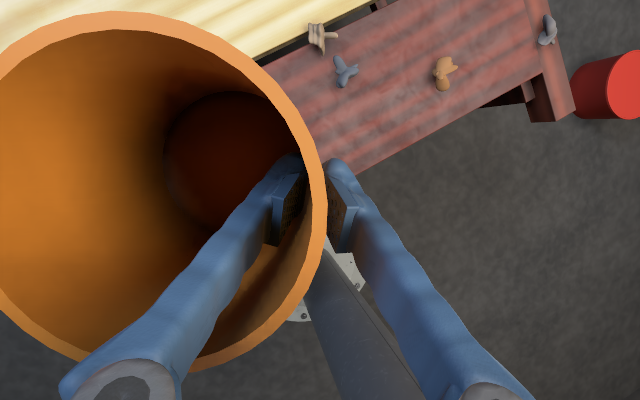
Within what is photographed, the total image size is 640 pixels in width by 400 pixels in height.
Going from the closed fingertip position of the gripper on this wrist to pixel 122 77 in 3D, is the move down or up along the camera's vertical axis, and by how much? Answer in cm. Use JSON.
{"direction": "up", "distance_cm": 3.4}

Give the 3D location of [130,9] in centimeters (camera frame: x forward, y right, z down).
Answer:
(45.8, -25.7, -25.9)

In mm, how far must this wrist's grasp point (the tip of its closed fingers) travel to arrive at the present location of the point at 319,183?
87

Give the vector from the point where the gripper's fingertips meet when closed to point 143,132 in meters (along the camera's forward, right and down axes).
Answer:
(-0.004, -0.085, -0.025)

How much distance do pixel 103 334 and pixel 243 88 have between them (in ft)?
0.420

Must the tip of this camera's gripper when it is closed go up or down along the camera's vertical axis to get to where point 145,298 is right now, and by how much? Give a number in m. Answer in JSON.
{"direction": "down", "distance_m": 0.046}

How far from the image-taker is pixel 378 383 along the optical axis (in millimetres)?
540

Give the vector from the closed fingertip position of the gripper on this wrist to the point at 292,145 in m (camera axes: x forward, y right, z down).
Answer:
(0.030, -0.012, -0.024)

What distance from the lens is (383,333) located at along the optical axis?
67.4 cm

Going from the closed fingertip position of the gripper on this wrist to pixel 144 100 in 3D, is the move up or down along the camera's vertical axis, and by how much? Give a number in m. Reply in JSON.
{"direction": "up", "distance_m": 0.035}

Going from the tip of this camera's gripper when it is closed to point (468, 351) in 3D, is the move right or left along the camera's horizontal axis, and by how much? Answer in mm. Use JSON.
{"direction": "right", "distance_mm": 43}

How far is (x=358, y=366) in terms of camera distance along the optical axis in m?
0.594

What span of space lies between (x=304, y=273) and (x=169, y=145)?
0.150 meters

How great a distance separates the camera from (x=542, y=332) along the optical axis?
5.595 ft

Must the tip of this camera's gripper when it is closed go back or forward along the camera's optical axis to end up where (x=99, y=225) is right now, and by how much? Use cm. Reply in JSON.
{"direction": "back", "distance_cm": 3.8}

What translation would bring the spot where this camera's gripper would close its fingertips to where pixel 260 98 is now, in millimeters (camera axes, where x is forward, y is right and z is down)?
(24, -30, -51)

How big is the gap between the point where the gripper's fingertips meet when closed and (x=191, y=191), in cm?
8.2

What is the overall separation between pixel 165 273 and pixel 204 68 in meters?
0.089

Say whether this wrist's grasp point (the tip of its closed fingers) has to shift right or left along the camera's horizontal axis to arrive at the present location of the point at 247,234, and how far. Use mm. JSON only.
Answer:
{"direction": "left", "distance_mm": 20}

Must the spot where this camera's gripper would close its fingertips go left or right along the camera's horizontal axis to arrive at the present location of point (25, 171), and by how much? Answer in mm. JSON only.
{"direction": "left", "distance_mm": 87}
